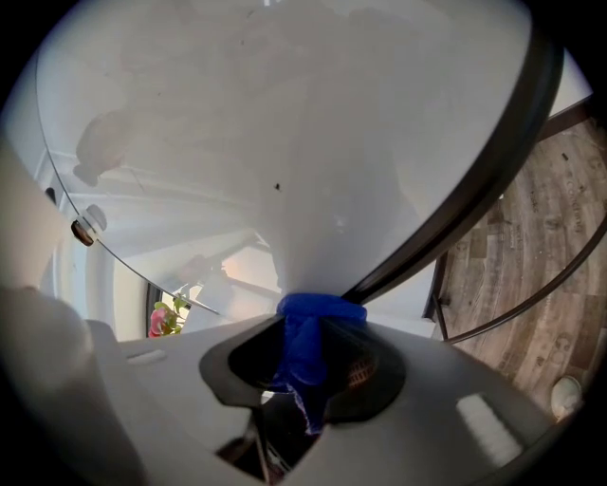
pixel [229, 312] depth value (centimetres) ... 22.4
